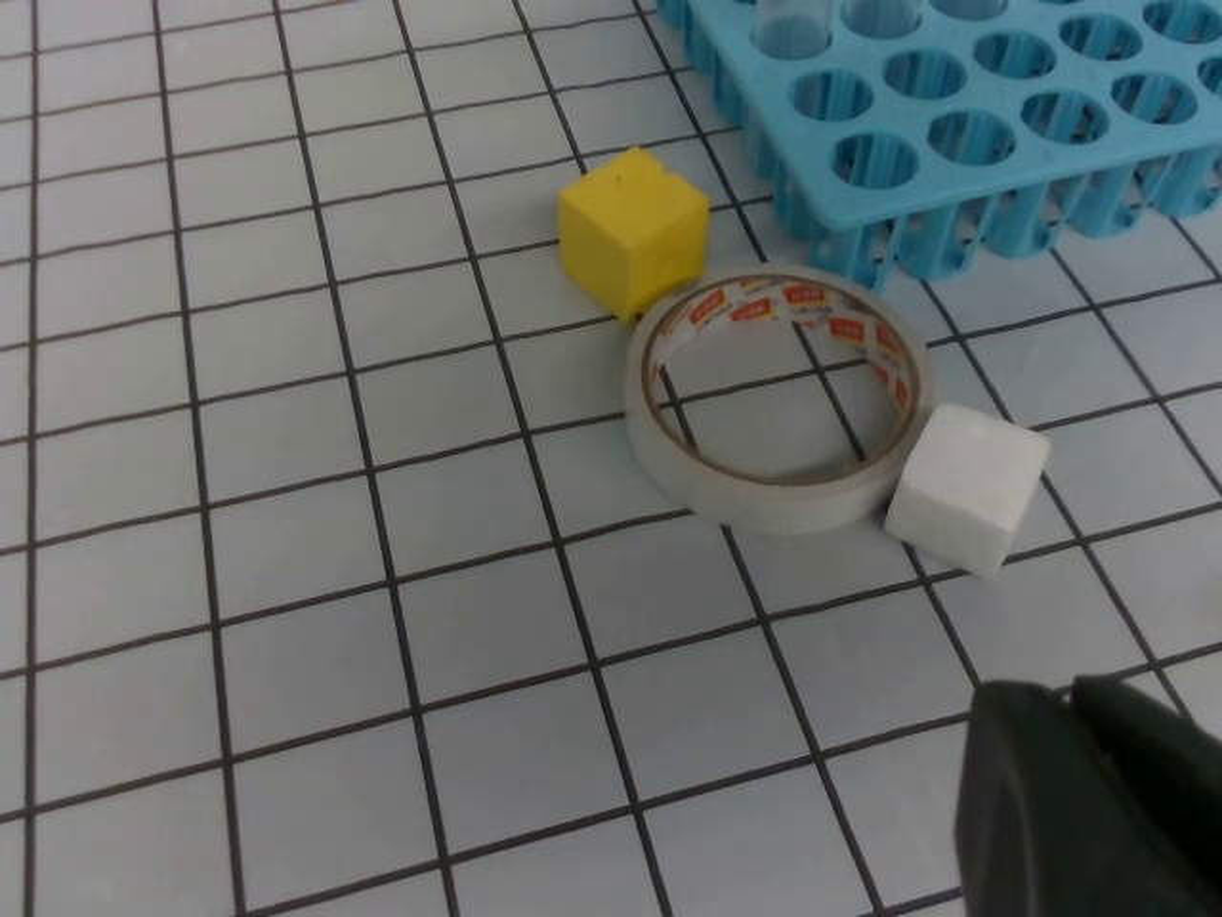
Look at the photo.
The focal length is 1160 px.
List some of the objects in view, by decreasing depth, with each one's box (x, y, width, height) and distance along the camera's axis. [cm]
1. yellow cube: [559, 147, 151, 174]; 37.4 cm
2. roll of tape: [624, 266, 312, 269]; 33.7 cm
3. white cube: [886, 405, 164, 172]; 32.4 cm

